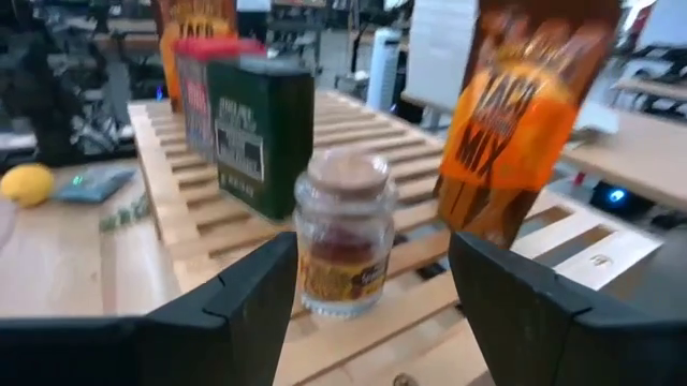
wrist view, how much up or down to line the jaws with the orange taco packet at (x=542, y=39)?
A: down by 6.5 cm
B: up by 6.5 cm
B

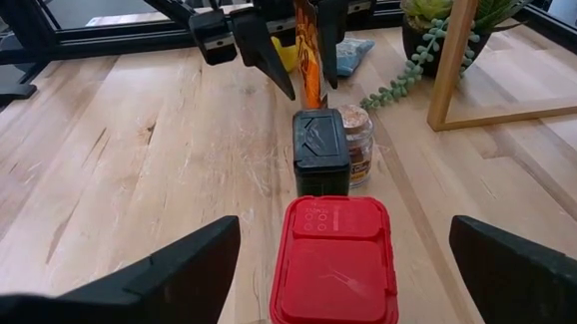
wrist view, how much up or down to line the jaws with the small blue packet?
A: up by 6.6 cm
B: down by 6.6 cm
A

